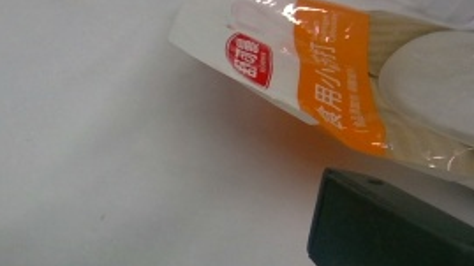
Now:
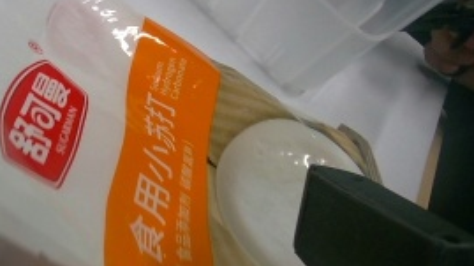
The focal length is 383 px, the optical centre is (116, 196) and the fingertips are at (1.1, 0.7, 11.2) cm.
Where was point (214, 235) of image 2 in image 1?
[382, 114]
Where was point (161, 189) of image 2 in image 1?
[333, 92]
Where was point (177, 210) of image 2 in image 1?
[348, 103]
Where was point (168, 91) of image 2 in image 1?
[326, 37]
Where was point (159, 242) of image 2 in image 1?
[338, 119]
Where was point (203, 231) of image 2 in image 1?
[373, 113]
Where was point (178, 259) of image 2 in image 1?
[355, 127]
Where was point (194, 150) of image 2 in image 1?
[356, 69]
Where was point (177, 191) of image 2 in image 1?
[346, 93]
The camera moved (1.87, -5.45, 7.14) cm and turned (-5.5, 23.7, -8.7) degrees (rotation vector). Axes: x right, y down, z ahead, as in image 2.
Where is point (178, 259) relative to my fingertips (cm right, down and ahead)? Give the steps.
Match in image 1: (355, 127)
Lens distortion: small
Corrected for the turn = (355, 127) rotated by (5.5, -23.7, 8.7) degrees = (183, 122)
Parallax in y = 122 - 259 = -137 px
Pixels from centre = 122 - 196 = -74 px
Depth = (focal length * move down - pixels from centre * move ahead) / parallax = (383 * (-5.45) - (-74) * 7.14) / (-137) = (-2087.35 - (-528.36)) / (-137) = -1558.99 / (-137) = 11.4 cm
Right of the camera = (x - centre x) * depth / focal length = (178 - 116) * 11.4 / 383 = 1.8 cm
Down from the camera = (y - centre y) * depth / focal length = (259 - 196) * 11.4 / 383 = 1.9 cm
From the fingertips = (right, down, depth) - fingertips = (1.8, 1.9, 11.4) - (1.1, 0.7, 11.2) = (0.7, 1.2, 0.2) cm
Would closing now pinch that exact spot? maybe
